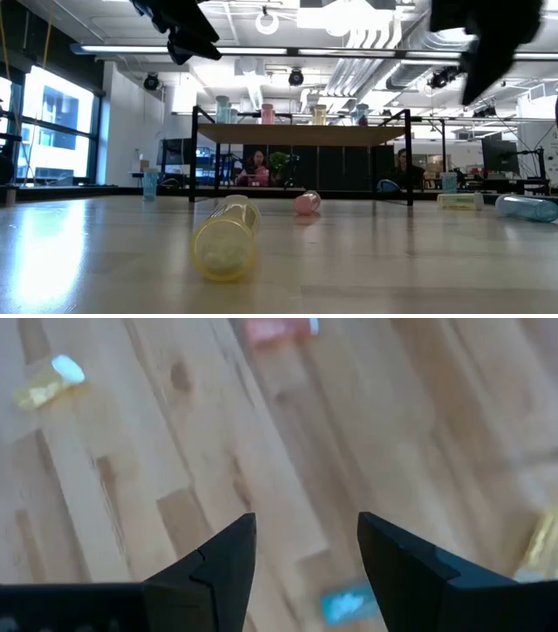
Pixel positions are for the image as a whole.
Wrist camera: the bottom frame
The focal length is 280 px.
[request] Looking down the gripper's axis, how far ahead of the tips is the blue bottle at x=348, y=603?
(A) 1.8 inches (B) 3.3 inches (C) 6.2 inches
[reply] B
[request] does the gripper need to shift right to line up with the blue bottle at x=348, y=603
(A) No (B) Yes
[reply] B
